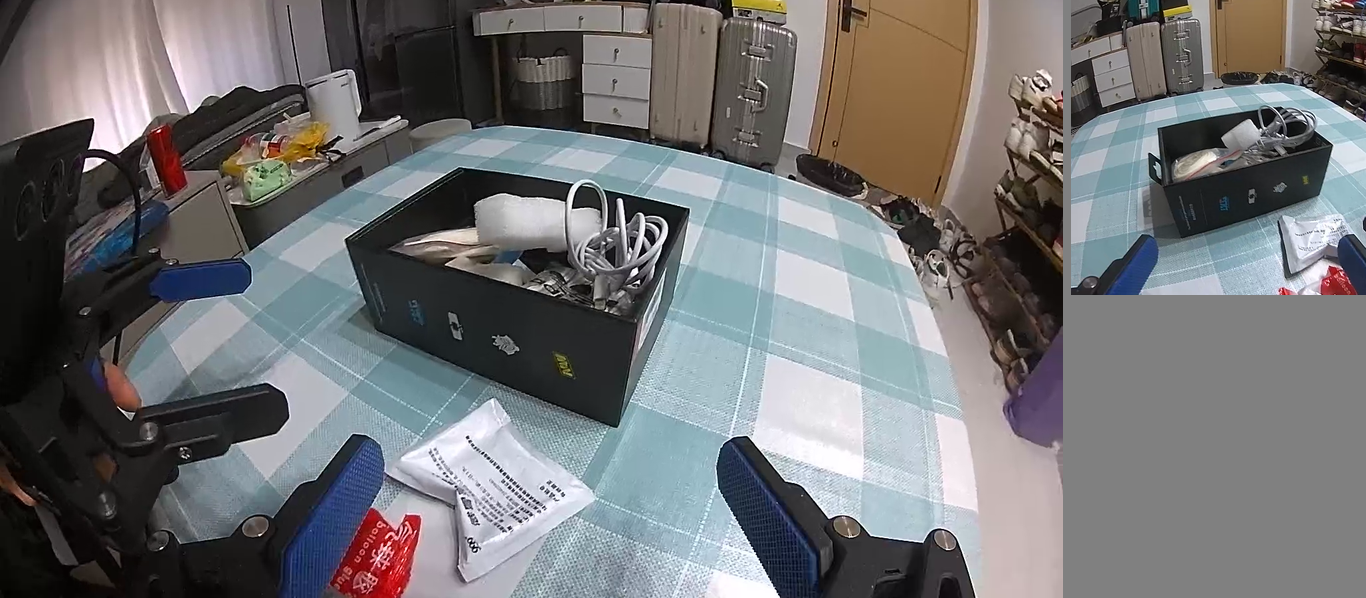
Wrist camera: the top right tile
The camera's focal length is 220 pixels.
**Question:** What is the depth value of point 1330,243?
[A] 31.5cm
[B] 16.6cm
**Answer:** [B]

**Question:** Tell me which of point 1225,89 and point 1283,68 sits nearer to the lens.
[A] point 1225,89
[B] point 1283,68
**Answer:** [A]

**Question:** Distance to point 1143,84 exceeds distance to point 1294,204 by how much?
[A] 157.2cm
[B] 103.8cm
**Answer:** [A]

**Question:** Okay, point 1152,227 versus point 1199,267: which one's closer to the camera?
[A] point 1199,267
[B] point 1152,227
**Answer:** [A]

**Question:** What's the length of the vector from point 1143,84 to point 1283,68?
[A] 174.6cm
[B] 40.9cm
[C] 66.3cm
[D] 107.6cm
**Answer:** [A]

